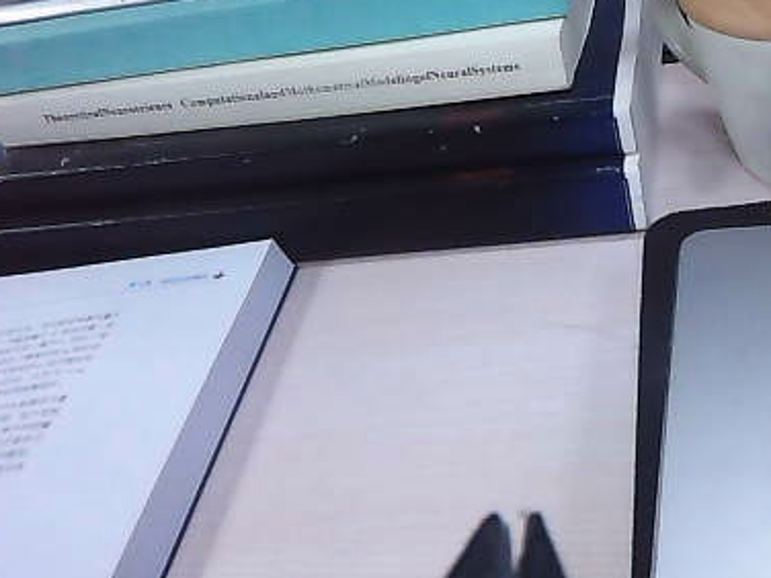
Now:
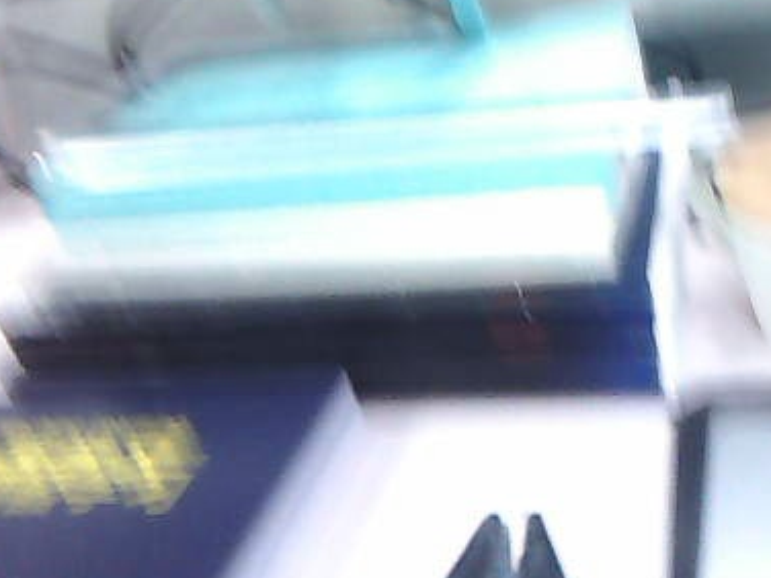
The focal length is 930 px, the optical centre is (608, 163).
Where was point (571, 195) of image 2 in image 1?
[526, 28]
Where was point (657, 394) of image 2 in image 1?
[627, 236]
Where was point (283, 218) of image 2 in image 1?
[224, 73]
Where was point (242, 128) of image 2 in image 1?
out of view
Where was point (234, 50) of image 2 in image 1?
out of view
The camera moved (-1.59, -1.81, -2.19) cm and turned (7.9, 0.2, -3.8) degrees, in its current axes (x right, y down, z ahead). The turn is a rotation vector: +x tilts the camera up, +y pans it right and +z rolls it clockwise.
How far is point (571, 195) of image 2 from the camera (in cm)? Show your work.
In image 1: (526, 28)
Lens distortion: small
Corrected for the turn = (526, 28) rotated by (-7.9, -0.2, 3.8) degrees = (528, 152)
Shift in x = 528 - 571 = -43 px
Pixels from centre = 528 - 608 = -80 px
Depth = (focal length * move right - pixels from centre * move ahead) / shift = (930 * (-1.59) - (-80) * (-2.19)) / (-43) = (-1478.7 - 175.2) / (-43) = -1653.9 / (-43) = 38.5 cm
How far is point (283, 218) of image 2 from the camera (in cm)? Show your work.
In image 1: (224, 73)
Lens distortion: small
Corrected for the turn = (224, 73) rotated by (-7.9, -0.2, 3.8) degrees = (225, 176)
Shift in x = 225 - 283 = -58 px
Pixels from centre = 225 - 608 = -383 px
Depth = (focal length * move right - pixels from centre * move ahead) / shift = (930 * (-1.59) - (-383) * (-2.19)) / (-58) = (-1478.7 - 838.77) / (-58) = -2317.47 / (-58) = 40.0 cm
